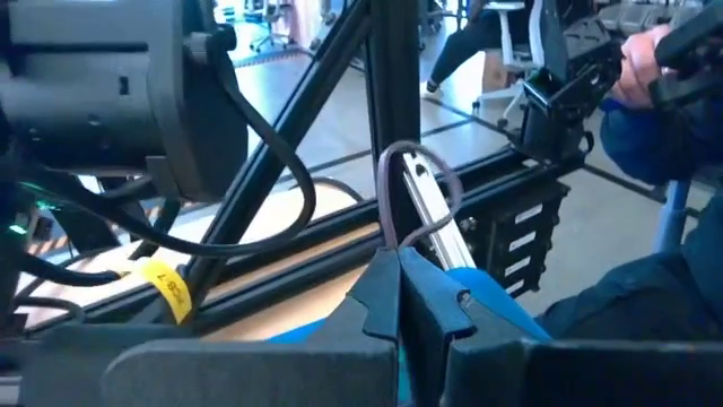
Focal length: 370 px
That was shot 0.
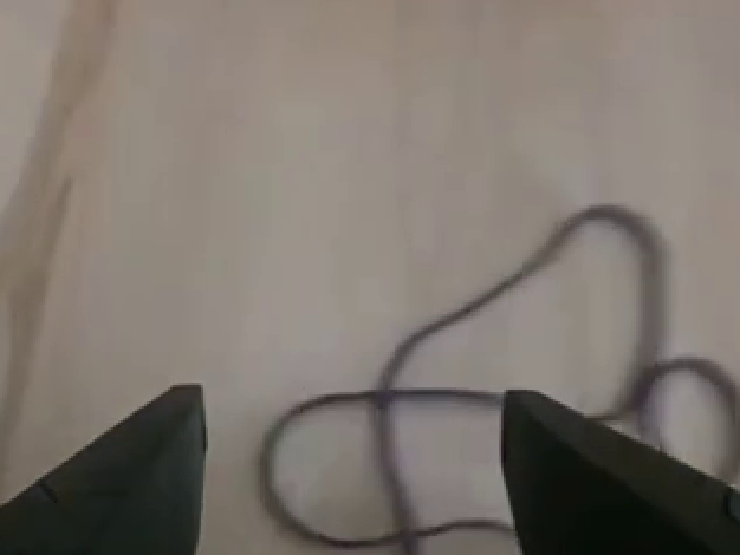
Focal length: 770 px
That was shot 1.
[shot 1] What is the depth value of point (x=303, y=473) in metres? Looks like 0.151 m.
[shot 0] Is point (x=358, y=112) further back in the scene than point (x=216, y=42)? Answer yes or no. Yes.
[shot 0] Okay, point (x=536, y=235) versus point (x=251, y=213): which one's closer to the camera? Should be point (x=251, y=213).
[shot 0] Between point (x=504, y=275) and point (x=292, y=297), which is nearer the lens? Point (x=292, y=297), by the look of it.
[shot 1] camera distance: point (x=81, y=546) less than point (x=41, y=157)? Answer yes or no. Yes.
